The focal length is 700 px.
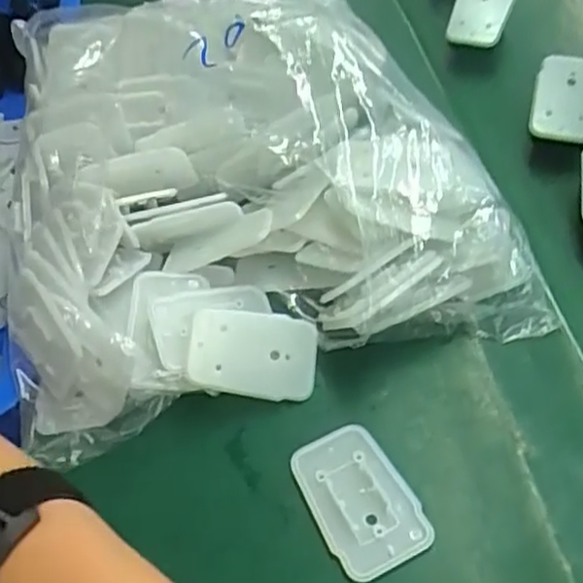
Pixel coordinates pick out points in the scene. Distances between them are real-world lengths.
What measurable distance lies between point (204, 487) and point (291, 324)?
0.308 ft

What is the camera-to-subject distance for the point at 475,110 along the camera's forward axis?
0.519m

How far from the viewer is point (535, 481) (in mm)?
323

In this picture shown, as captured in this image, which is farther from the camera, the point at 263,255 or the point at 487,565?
the point at 263,255

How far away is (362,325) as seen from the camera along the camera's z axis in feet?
1.148

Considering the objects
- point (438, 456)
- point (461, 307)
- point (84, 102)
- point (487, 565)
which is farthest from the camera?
point (84, 102)

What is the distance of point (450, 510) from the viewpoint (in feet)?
1.046

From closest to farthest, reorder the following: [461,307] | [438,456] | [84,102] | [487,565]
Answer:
[487,565]
[438,456]
[461,307]
[84,102]

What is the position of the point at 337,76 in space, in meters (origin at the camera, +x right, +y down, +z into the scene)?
(0.027, -0.126, 0.406)

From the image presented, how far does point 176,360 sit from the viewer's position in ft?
1.180

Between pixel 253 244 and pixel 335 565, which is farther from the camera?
pixel 253 244

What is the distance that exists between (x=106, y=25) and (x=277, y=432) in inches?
10.90

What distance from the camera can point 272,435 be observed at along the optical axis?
35.2 cm

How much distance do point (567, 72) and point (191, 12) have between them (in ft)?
0.793

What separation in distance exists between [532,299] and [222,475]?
0.185m

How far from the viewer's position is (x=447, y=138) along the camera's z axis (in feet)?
1.341

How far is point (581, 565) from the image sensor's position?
0.981 feet

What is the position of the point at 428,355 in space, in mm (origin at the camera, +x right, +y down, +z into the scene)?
(73, 34, 373)

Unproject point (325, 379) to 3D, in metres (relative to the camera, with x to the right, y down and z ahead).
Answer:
(0.018, 0.047, 0.370)

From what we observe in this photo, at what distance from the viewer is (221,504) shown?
1.101 feet

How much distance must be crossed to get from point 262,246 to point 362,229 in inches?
2.39
